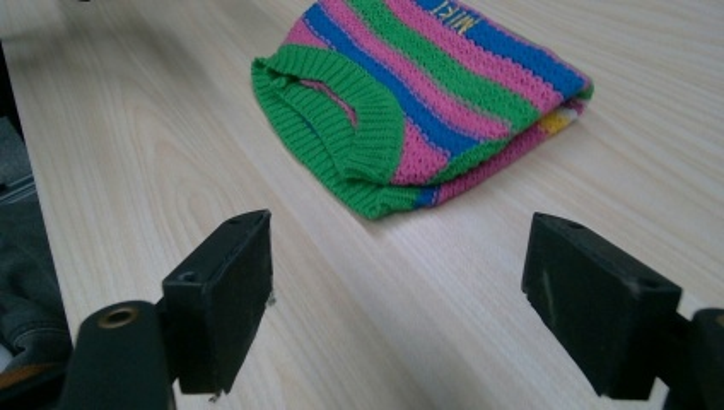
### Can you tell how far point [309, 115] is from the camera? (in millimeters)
206mm

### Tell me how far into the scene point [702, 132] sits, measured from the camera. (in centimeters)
18.0cm

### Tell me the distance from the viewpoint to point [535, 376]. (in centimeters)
13.0cm

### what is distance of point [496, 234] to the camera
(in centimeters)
16.2cm

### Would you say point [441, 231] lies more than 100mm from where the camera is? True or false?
true

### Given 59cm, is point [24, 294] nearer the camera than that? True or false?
true

